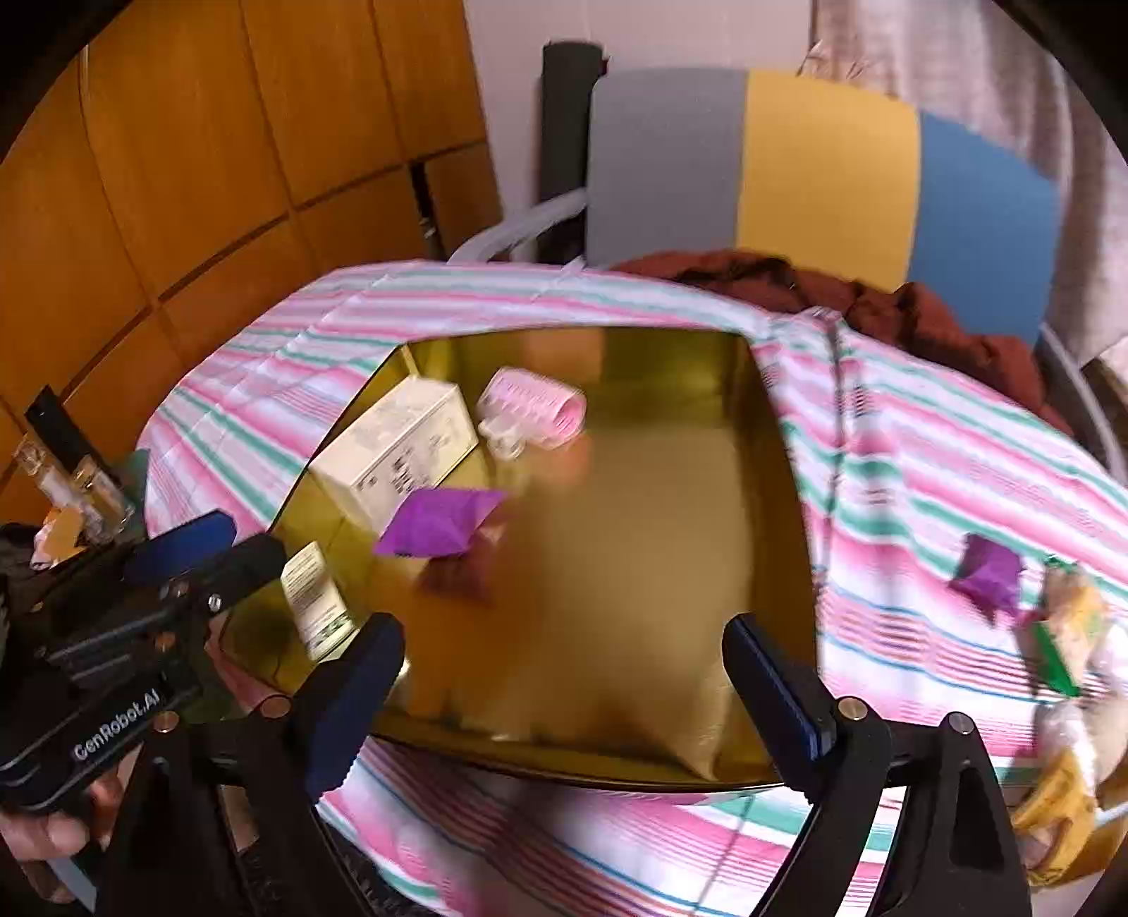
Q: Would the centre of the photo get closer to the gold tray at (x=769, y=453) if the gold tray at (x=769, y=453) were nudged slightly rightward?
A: no
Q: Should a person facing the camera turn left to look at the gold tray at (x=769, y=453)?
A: yes
